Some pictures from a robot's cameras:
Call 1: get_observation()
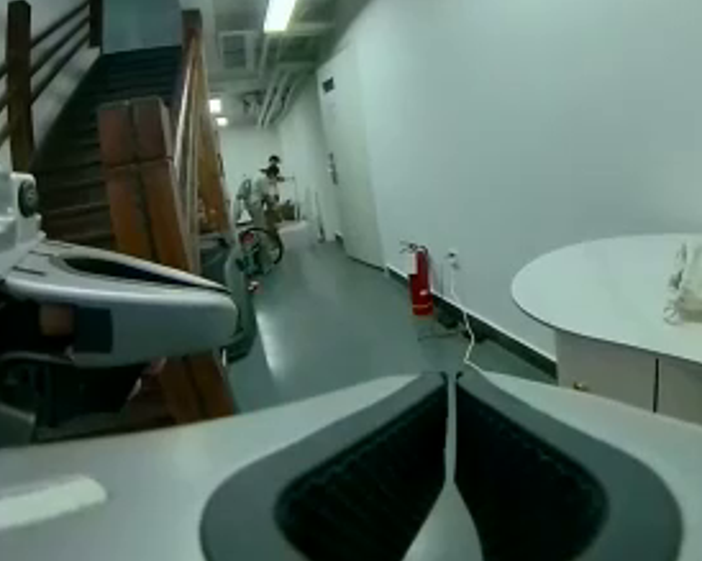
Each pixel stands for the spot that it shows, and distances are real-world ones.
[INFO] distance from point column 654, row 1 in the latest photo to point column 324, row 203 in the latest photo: 432 centimetres.
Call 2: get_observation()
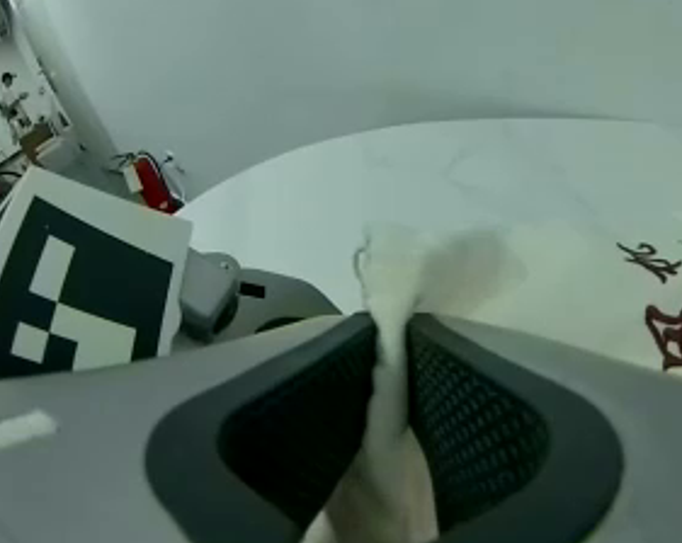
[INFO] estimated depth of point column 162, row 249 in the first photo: 99 centimetres.
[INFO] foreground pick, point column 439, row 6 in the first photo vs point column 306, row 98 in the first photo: Point column 439, row 6 in the first photo.
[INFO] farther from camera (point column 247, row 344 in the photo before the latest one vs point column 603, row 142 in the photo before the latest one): Point column 247, row 344 in the photo before the latest one.
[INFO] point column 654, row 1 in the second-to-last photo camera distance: 61 centimetres.
